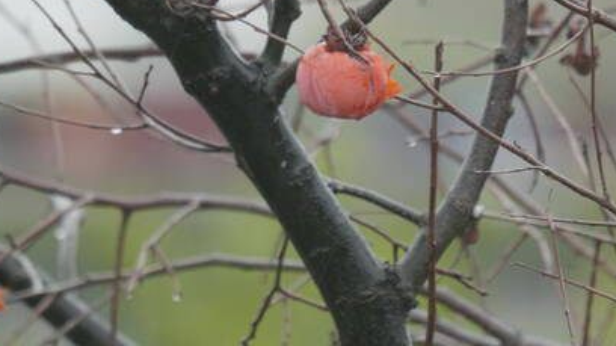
The overall length of the orange persimmon near (344, 82) works out to 6 centimetres.
The depth of the orange persimmon near (344, 82) is 96 centimetres.
